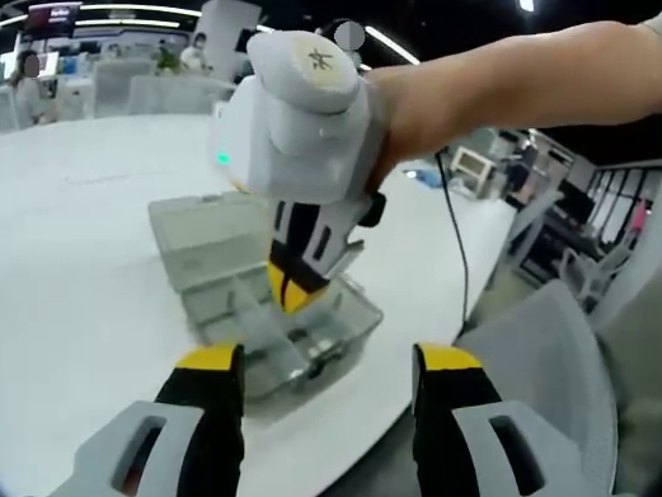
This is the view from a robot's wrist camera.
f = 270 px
Between the spot at pixel (400,456) and the spot at pixel (308,462), the one closer to the camera is the spot at pixel (308,462).
The distance between the lens and the spot at pixel (320,317) is three hundred four millimetres.
Along the camera's viewing axis, the spot at pixel (527,275) is two thousand three hundred sixty-one millimetres out.
The direct distance between the spot at pixel (308,462) and the spot at pixel (320,317) works out to one hundred sixty-seven millimetres.
